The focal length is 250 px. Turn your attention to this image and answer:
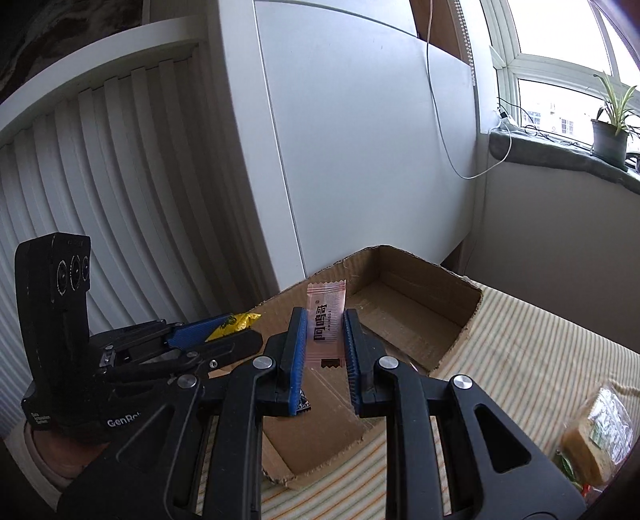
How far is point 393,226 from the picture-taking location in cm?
38.0

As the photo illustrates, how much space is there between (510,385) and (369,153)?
322 millimetres

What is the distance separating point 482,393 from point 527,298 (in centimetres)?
79.8

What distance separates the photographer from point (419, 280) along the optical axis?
11.25 inches

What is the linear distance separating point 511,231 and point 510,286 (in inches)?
7.39

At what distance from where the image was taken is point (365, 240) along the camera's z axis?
34.6 cm

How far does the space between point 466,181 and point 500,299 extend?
0.397m

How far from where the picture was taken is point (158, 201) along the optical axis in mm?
268

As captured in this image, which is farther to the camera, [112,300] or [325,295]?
[112,300]

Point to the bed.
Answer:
[531,360]

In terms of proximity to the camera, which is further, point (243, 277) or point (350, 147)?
point (243, 277)

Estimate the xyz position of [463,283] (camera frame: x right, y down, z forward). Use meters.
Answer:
(0.150, 0.033, 0.229)

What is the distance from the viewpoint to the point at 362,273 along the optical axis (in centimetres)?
32.5

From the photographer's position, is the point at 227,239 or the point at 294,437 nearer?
the point at 294,437

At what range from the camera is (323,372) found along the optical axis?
0.233 metres

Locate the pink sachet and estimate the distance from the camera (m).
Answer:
(325, 321), 0.118 m

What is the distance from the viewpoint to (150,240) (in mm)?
277

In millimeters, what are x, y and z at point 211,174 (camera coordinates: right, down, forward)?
(-145, -104, 294)

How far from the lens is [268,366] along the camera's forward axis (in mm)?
75
